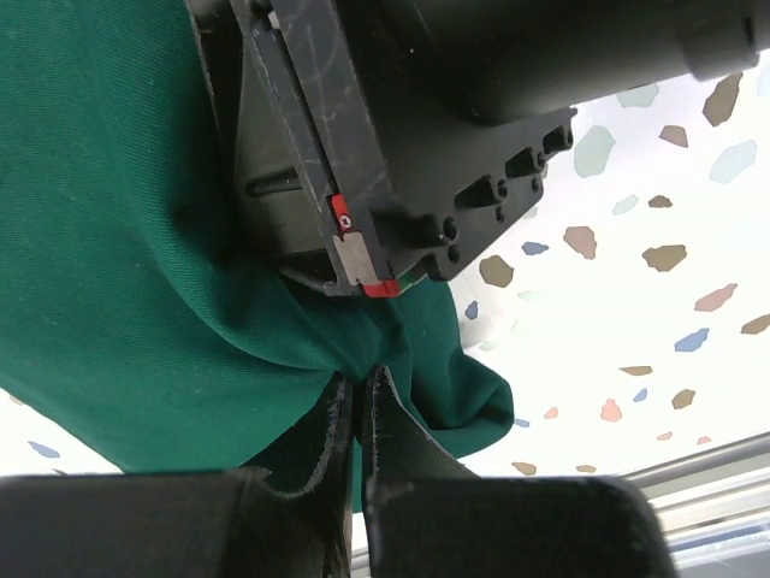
### State the lateral offset of the fabric at pixel (159, 342) with respect to the gripper tips. Measure in cm. A rough figure will do.
left 6

